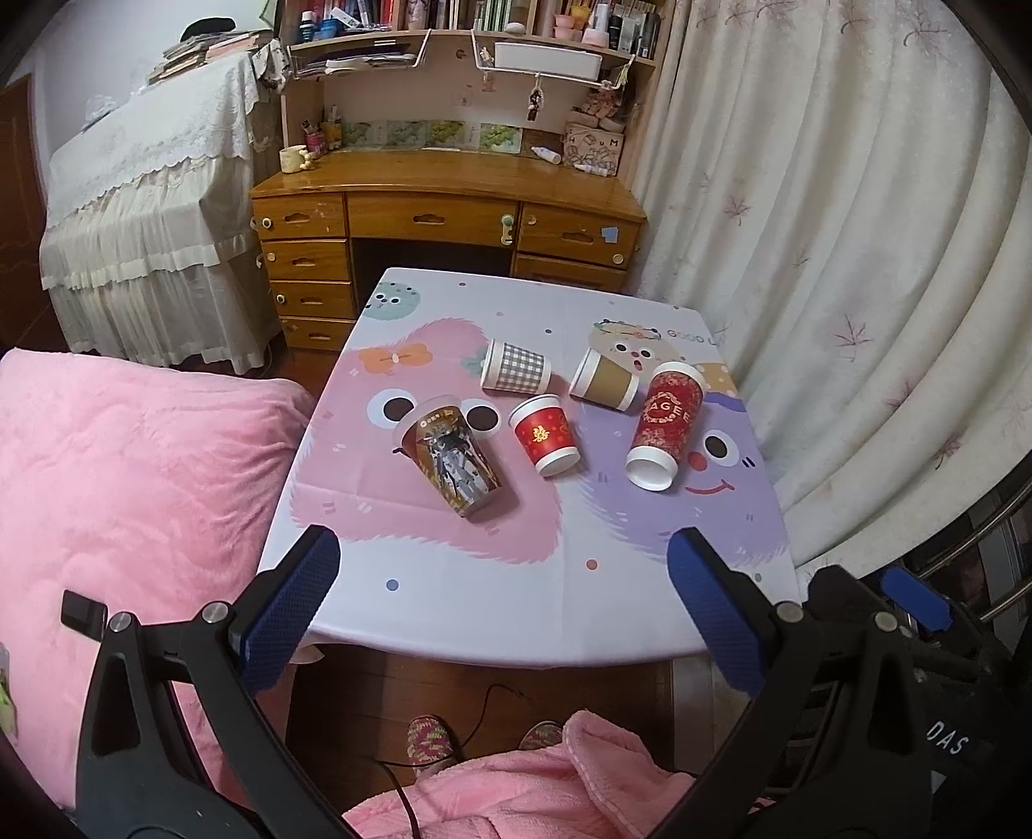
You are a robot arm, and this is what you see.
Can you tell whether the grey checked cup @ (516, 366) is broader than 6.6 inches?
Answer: no
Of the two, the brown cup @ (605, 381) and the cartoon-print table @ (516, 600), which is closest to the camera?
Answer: That's the cartoon-print table.
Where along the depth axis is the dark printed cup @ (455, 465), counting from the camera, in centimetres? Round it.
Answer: Roughly 45 centimetres from the viewpoint.
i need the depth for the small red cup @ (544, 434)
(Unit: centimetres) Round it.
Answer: Around 51 centimetres.
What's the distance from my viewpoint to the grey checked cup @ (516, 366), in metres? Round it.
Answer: Around 0.60 metres.
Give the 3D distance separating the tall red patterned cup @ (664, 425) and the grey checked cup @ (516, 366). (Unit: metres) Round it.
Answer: I get 0.24 metres.
